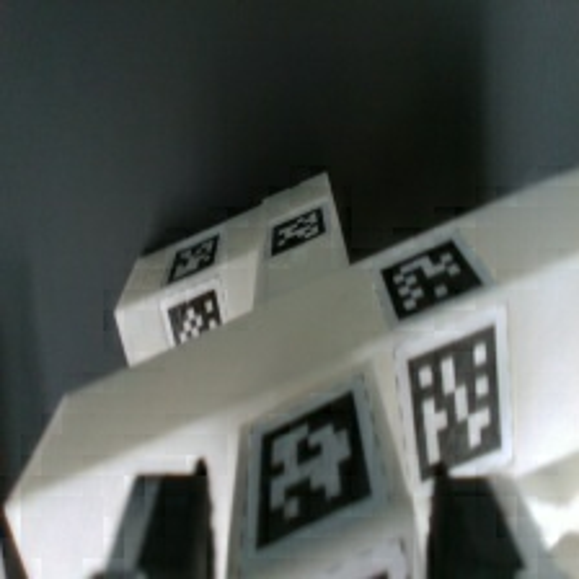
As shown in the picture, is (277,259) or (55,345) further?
(55,345)

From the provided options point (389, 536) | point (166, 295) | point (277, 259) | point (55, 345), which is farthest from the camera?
point (55, 345)

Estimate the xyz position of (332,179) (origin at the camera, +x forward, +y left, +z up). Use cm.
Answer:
(18.5, -1.7, 2.7)

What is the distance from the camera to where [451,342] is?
0.313 feet

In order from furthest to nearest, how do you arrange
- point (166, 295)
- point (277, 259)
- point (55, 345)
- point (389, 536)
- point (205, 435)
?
point (55, 345)
point (166, 295)
point (277, 259)
point (205, 435)
point (389, 536)

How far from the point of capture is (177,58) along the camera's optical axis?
0.566 feet

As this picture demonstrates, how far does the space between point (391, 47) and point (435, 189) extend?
42 millimetres

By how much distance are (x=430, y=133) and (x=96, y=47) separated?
14.4 cm

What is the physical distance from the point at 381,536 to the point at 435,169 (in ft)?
0.465

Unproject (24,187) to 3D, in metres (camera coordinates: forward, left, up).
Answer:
(0.183, 0.120, 0.024)

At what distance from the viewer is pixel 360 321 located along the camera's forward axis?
0.337ft

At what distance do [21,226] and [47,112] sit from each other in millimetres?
34

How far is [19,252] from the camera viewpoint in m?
0.189

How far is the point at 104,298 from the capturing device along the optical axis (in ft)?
0.637

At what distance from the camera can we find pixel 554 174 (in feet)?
0.614

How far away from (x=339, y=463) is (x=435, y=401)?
3.5cm

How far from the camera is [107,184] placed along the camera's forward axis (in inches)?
7.21

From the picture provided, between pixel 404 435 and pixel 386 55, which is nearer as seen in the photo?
pixel 404 435

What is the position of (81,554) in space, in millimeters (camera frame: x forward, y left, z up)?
(108, 56, -40)

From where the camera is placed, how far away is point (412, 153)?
18.4cm

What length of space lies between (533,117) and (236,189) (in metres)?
0.134

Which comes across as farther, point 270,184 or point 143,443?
point 270,184

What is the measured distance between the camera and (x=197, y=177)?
0.601 ft
